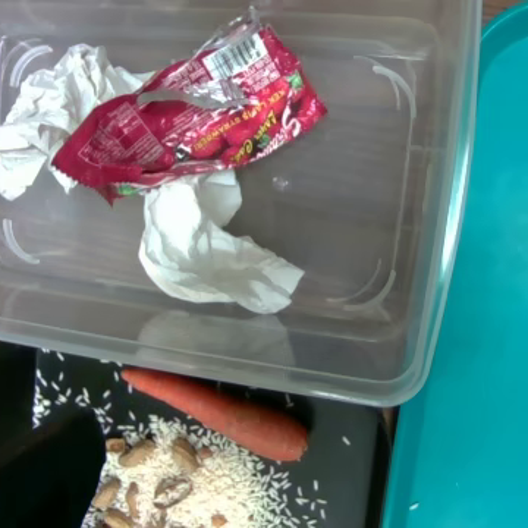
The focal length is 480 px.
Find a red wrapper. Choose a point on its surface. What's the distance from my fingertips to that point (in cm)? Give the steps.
Where the fingertips would meet: pixel (326, 434), depth ≈ 9.5 cm
Red wrapper: pixel (184, 125), depth ≈ 26.0 cm
Ahead = object depth − fingertip depth = 26.0 − 9.5 = 16.5 cm
Right of the fingertips ≈ -8.0 cm
Down from the fingertips ≈ -11.0 cm
Distance = √(ahead² + right² + down²) = √(16.5² + (-8.0)² + (-11.0)²) = 21.4 cm
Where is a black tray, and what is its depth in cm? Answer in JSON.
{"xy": [360, 462], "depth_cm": 30.9}
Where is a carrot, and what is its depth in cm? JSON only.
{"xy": [220, 411], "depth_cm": 29.9}
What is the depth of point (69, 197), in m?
0.327
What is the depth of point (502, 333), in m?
0.288
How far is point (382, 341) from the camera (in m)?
0.293
